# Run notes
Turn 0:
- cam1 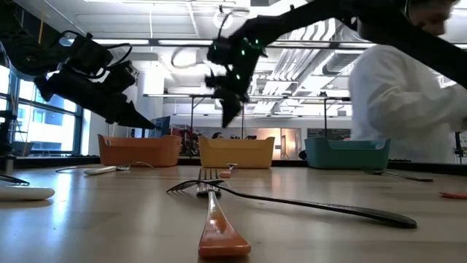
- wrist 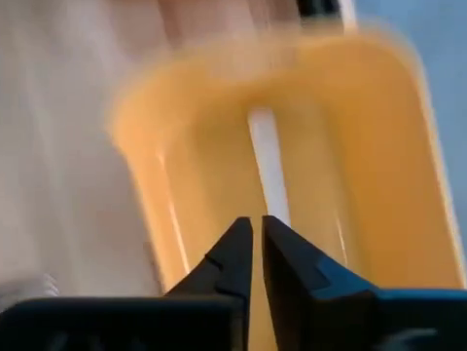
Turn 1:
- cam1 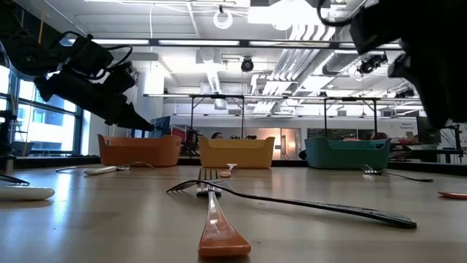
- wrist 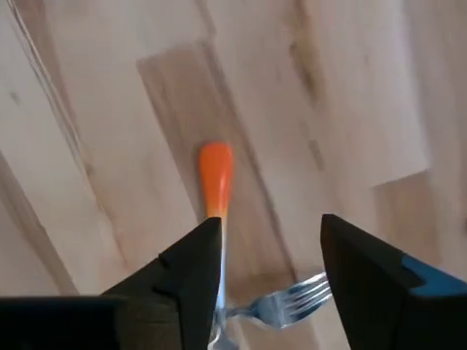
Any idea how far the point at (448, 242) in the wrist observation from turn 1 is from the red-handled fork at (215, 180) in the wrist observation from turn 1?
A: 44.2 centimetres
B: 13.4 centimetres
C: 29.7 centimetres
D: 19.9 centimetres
B
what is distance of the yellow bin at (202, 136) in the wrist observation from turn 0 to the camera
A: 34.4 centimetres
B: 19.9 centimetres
B
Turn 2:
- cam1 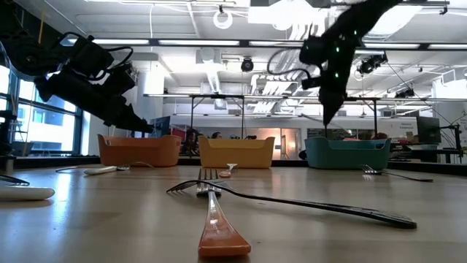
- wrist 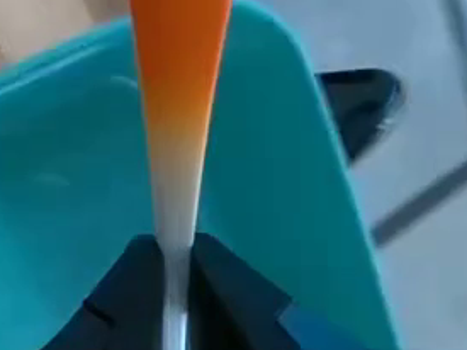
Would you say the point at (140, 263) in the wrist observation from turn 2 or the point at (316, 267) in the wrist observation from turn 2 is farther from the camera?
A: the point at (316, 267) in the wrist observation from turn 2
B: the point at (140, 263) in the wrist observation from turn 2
A
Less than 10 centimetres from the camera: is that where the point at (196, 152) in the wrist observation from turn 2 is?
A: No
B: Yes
B
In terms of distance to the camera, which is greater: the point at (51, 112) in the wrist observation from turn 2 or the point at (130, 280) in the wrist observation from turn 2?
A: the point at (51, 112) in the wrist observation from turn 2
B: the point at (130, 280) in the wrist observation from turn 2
A
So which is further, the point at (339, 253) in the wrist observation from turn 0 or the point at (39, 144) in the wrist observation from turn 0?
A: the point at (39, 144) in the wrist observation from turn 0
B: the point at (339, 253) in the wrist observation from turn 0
B
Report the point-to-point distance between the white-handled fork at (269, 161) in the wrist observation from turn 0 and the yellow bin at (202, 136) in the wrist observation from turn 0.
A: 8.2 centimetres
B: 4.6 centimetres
B
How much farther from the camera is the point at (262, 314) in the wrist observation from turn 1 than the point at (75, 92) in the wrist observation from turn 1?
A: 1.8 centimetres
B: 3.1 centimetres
B
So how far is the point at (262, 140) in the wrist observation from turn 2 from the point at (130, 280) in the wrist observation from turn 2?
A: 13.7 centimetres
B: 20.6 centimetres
A
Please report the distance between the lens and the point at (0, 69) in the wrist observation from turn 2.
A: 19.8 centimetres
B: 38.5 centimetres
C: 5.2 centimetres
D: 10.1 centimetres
A
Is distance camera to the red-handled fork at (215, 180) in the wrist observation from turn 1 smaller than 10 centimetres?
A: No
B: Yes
A
